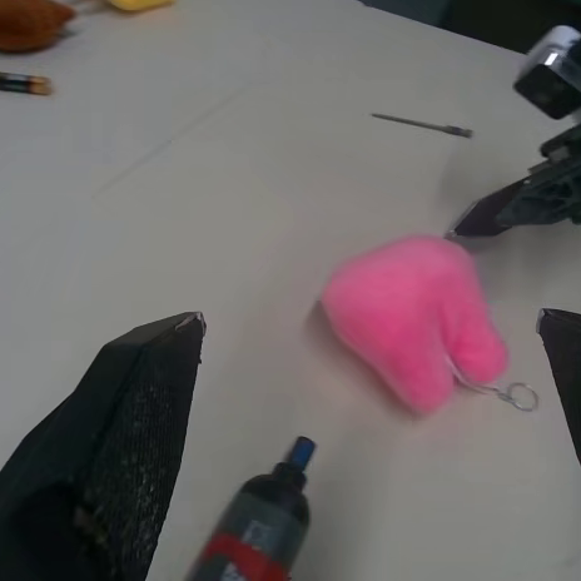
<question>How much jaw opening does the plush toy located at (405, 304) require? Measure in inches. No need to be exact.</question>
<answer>Roughly 3 inches.</answer>
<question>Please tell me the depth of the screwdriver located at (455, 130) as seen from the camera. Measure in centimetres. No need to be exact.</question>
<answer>I'd say 47 centimetres.</answer>
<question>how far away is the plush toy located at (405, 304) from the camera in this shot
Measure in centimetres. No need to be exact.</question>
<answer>I'd say 24 centimetres.</answer>
